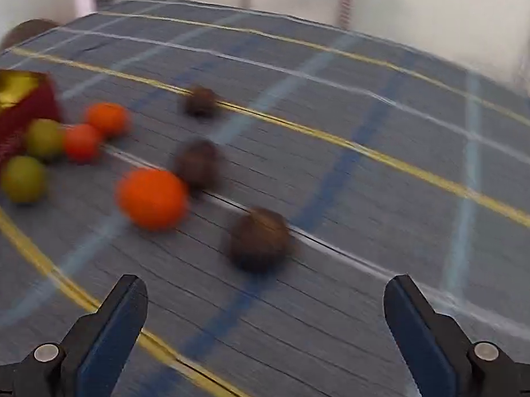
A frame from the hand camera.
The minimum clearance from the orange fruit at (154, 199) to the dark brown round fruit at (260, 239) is 0.03 meters.
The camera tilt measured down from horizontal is 44 deg.
